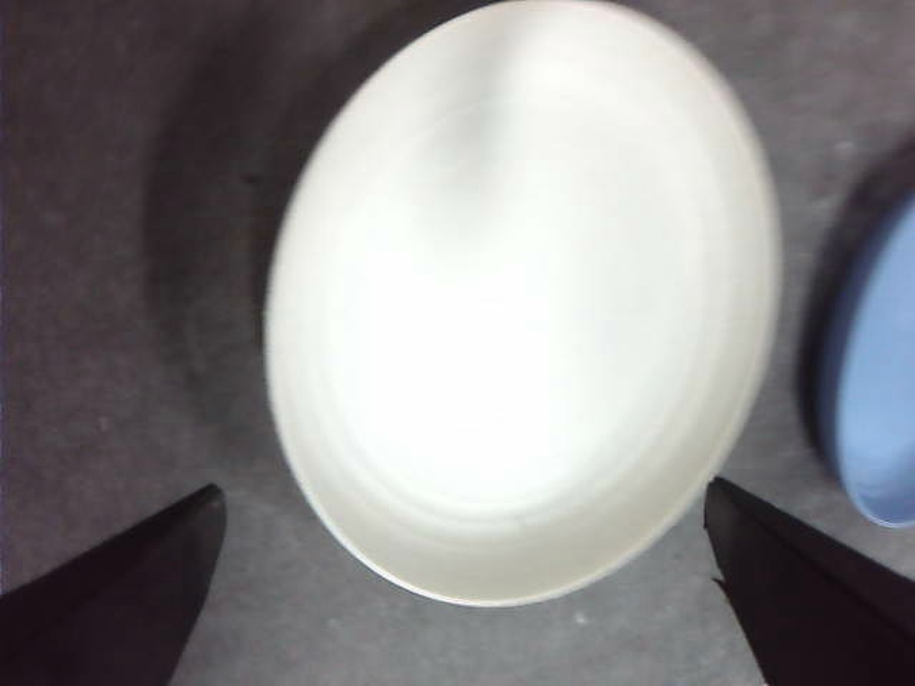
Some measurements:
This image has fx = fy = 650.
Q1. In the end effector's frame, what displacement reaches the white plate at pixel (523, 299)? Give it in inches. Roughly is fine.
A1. 1 in right / 0 in up / 5 in forward

